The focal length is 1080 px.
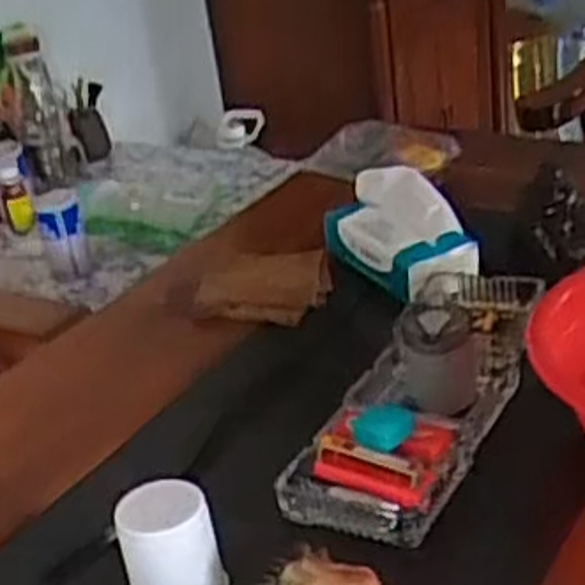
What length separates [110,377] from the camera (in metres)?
1.03

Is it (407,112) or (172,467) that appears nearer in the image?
(172,467)

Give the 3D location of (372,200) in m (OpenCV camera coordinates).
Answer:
(0.086, -0.099, 1.178)

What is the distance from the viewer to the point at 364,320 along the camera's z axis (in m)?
1.08

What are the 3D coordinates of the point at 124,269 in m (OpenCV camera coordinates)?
(-0.246, -0.033, 1.624)

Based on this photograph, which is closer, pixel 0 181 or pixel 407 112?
pixel 0 181

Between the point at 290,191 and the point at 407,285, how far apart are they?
0.30 m

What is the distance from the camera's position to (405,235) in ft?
3.71

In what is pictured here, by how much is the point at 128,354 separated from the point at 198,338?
7.7cm

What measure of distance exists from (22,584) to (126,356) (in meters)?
0.27

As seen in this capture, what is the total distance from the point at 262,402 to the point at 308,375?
0.176ft

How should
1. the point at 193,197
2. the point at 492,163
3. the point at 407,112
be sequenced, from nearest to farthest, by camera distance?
the point at 492,163
the point at 193,197
the point at 407,112

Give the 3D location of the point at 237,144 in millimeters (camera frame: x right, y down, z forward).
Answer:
(-109, -297, 2220)

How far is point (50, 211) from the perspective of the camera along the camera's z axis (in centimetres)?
153.9

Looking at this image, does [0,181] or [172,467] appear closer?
[172,467]

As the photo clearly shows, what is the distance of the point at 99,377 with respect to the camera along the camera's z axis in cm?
102.0

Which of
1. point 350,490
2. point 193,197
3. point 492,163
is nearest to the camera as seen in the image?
point 350,490

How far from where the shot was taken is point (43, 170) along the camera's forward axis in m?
1.87

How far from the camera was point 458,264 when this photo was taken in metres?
1.08

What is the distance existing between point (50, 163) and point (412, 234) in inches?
35.83

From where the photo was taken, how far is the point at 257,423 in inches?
38.90

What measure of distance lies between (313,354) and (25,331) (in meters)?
0.46

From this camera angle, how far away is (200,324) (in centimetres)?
109.7
